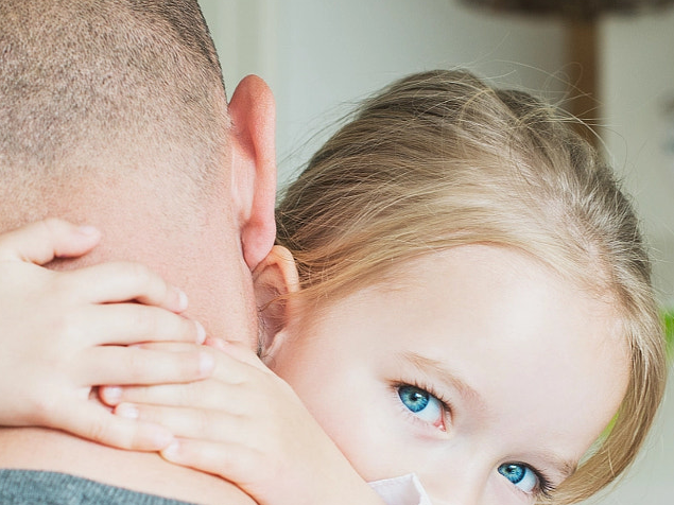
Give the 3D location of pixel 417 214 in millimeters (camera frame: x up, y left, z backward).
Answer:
(28, -60, -1100)

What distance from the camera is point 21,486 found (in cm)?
56

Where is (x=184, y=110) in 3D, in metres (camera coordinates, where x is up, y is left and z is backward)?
(0.07, 0.08, -0.71)

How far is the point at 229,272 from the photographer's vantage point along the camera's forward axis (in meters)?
0.74

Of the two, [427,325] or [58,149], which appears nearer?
[58,149]

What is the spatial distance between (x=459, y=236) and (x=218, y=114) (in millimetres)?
371

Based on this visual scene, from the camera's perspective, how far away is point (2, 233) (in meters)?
0.68

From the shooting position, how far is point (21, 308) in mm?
659

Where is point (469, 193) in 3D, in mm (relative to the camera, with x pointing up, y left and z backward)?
(44, -101, -1125)

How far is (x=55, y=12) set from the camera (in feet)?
2.28

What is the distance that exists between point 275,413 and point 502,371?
0.29 metres

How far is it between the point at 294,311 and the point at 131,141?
43 centimetres

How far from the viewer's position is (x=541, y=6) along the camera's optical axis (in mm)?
2348

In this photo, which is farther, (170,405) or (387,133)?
(387,133)

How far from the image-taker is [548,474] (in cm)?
113

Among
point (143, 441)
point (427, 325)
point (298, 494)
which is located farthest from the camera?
point (427, 325)

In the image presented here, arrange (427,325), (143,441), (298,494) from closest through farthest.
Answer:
(143,441) < (298,494) < (427,325)

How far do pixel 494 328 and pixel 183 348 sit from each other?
1.28 feet

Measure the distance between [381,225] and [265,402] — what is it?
1.13ft

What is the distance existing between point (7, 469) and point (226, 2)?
6.56ft

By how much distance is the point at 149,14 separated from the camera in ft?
2.39

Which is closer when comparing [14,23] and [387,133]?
[14,23]

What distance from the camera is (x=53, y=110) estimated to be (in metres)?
0.67
